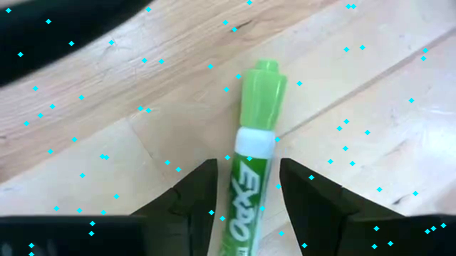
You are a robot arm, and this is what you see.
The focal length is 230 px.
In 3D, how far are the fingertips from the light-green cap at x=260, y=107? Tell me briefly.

Estimated at 3.4 cm.

